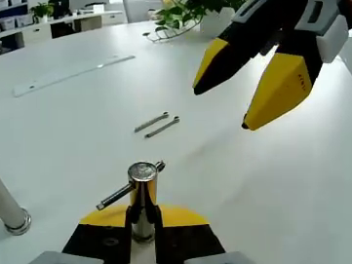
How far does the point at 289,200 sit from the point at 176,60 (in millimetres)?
383

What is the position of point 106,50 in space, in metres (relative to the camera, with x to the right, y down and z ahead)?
(-0.192, -0.234, 0.531)

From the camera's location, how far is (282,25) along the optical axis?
13.4 centimetres

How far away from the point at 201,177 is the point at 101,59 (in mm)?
397

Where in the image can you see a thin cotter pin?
(124, 193)

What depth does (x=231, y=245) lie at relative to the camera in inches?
5.02

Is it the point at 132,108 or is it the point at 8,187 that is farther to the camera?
the point at 132,108

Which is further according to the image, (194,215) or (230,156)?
(230,156)

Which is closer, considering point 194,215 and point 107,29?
point 194,215

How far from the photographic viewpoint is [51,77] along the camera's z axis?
0.358 meters

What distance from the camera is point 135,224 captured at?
10.9 cm

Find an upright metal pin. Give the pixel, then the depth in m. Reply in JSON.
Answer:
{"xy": [144, 187], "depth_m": 0.091}

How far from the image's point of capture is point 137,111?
263 mm

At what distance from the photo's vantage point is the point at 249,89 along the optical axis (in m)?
0.341

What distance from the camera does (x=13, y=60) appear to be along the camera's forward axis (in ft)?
1.623

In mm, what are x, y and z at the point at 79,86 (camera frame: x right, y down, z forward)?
(-166, -79, 323)

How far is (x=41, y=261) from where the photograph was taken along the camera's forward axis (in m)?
0.048

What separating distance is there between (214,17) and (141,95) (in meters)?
0.537

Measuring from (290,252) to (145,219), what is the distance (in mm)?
113
